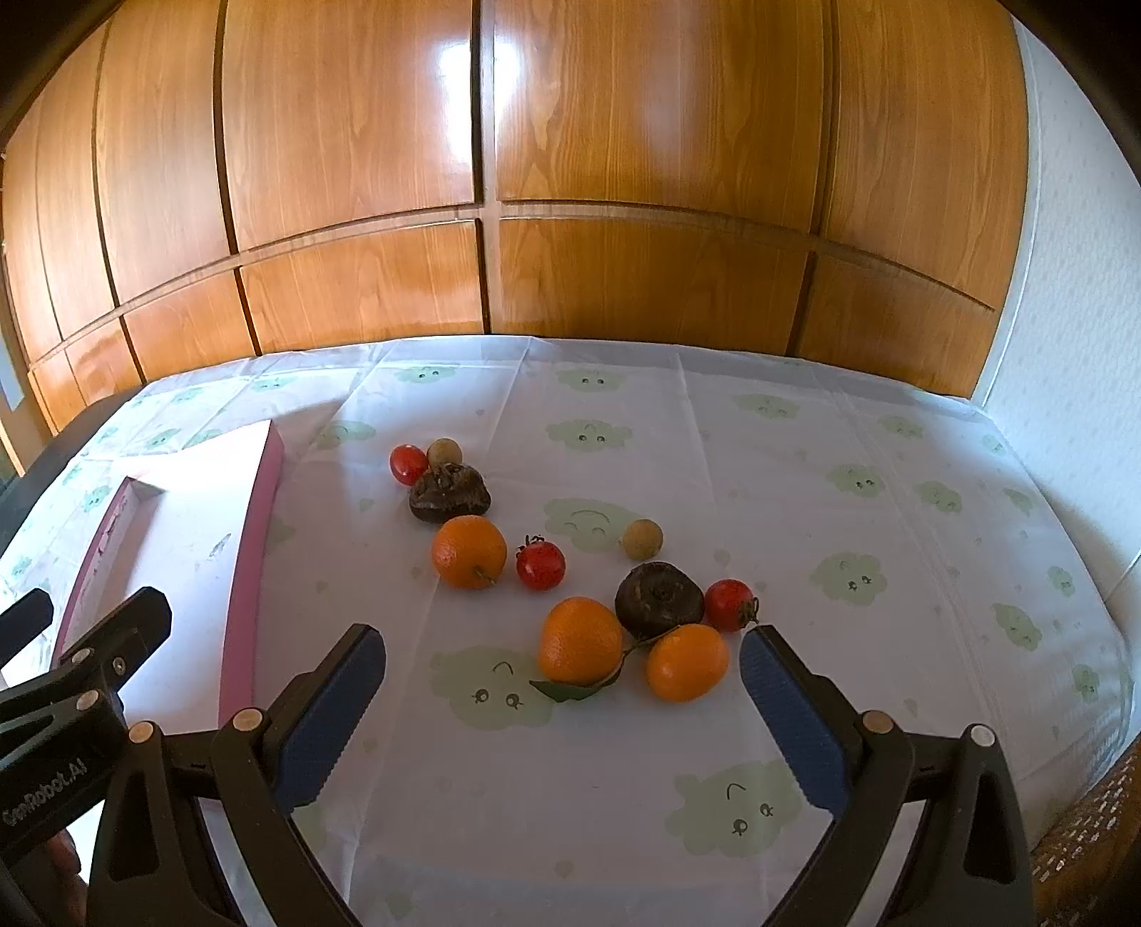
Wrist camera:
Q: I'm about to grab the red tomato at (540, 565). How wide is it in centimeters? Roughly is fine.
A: Maybe 3cm.
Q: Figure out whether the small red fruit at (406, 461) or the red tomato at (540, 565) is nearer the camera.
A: Looks like the red tomato.
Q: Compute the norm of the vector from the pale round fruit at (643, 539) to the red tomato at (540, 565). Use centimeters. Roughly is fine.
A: Approximately 6cm.
